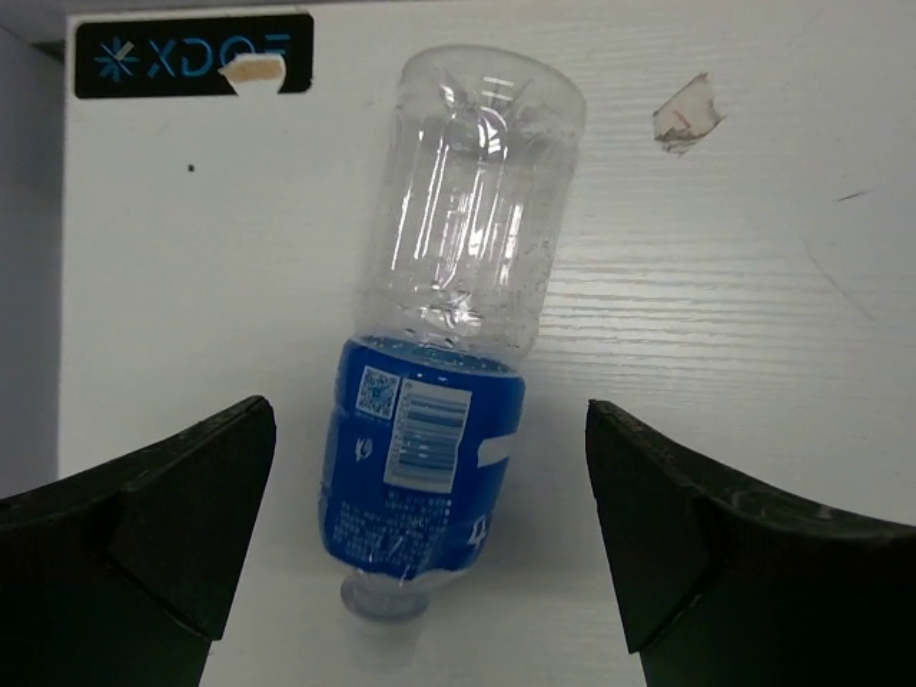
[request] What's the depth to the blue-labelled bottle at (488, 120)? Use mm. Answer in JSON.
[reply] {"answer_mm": 208}
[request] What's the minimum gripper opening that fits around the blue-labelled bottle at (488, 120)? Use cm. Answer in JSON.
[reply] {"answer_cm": 6.8}
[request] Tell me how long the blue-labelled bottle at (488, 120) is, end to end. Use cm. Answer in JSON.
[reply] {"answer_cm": 23.0}
